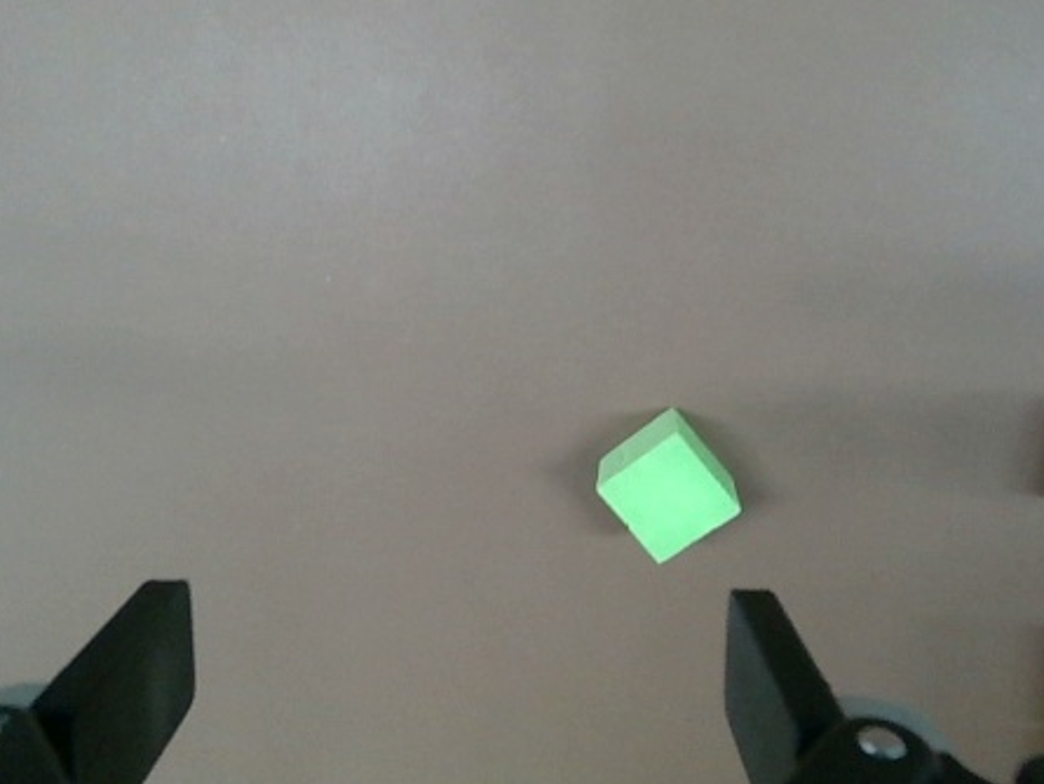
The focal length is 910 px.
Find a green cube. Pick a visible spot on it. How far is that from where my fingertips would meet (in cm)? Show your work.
Where the fingertips would meet: at (461, 635), depth ~ 16.4 cm
Green cube: at (665, 484), depth ~ 53.0 cm
Forward = object depth - fingertip depth = 53.0 - 16.4 = 36.6 cm
Right of the fingertips ~ 9.6 cm
Down from the fingertips ~ 5.0 cm
Total distance = sqrt(forward**2 + right**2 + down**2) = sqrt(36.6**2 + 9.6**2 + 5.0**2) = 38.2 cm
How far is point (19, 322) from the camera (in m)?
0.64
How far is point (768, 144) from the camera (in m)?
0.56
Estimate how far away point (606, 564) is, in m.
0.60
